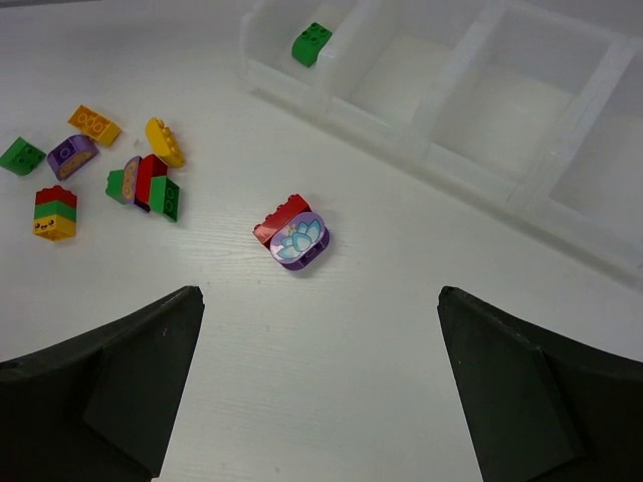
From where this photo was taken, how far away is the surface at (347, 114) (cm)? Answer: I'd estimate 42.5 cm.
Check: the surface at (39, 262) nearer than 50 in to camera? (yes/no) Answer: Yes
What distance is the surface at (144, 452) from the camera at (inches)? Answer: The camera is 4.0 in from the surface at (144, 452).
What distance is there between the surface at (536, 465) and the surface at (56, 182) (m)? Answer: About 0.605 m apart.
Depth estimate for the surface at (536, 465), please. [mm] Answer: Depth: 81 mm.
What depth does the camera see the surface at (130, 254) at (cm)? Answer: Estimated at 46.9 cm.
